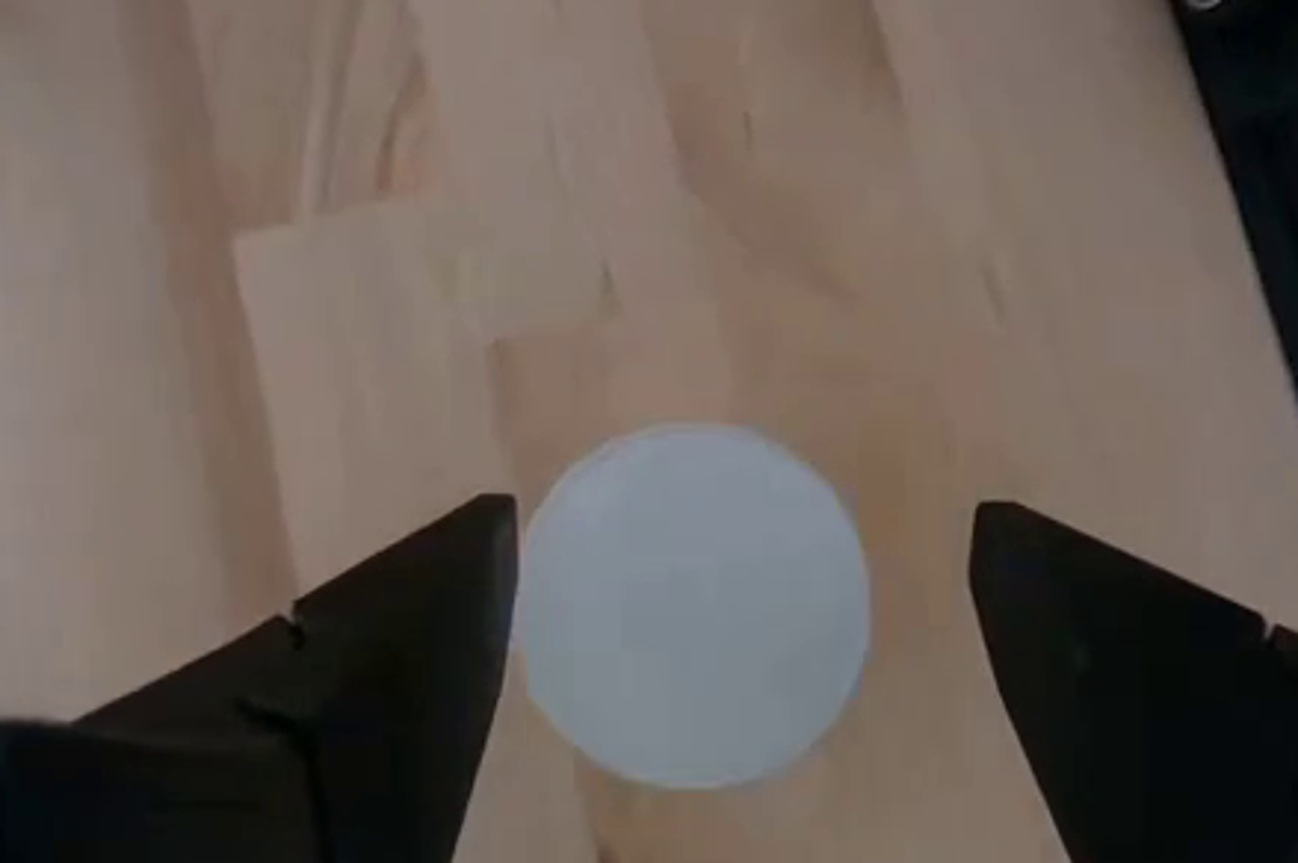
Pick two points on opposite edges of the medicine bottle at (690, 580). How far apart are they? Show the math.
Actual size ≈ 4.5 cm
Opposite edges: (690, 427), (690, 787)
Size in pixels = 787 - 427 = 360 px
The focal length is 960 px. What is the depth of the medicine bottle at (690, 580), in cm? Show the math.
Depth = focal length · actual size / size in pixels = 960 · 4.5 / 360 = 12.0 cm
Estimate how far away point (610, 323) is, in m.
0.191
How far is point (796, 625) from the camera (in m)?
0.120
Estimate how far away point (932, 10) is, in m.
0.195
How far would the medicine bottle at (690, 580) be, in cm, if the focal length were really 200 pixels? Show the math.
Depth = focal length · actual size / size in pixels = 200 · 4.5 / 360 = 2.5 cm
